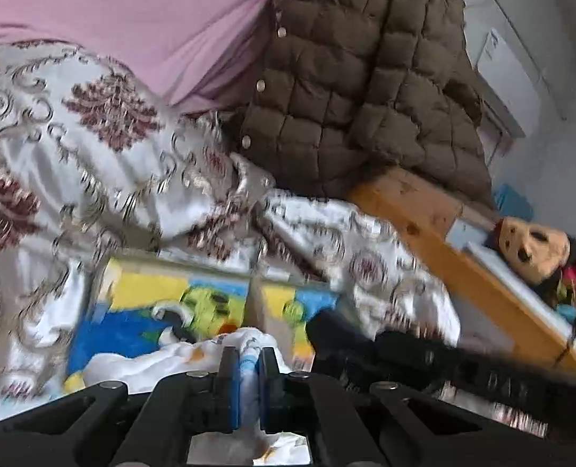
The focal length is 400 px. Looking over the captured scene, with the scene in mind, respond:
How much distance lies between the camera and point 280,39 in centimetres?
85.9

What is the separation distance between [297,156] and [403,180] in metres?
0.233

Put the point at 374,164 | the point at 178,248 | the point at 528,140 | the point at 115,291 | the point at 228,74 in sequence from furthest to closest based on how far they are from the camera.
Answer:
the point at 528,140, the point at 228,74, the point at 374,164, the point at 178,248, the point at 115,291

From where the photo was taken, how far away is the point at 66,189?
1.541ft

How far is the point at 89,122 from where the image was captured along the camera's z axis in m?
0.541

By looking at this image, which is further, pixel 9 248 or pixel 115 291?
pixel 115 291

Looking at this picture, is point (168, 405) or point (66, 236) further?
point (66, 236)

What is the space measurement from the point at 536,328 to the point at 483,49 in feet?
4.535

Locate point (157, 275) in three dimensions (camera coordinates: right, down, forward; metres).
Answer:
(-0.178, 0.057, 0.516)

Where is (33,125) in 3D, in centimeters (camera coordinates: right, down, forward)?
(-35.6, -16.1, 46.3)

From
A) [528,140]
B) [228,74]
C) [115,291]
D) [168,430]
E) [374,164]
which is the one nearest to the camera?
[168,430]

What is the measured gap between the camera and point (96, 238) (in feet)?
1.697

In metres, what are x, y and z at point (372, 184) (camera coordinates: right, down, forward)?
(0.185, -0.107, 0.848)

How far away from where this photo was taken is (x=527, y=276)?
67.6 cm

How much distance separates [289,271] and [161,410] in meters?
0.594

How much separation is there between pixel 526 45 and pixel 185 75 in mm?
2004

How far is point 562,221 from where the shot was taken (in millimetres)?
2354

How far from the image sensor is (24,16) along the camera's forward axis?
1.960ft

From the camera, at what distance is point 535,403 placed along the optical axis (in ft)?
0.446

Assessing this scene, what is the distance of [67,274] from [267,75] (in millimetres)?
655

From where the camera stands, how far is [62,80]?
550 millimetres

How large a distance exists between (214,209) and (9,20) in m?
0.601

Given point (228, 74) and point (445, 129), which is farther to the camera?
point (228, 74)
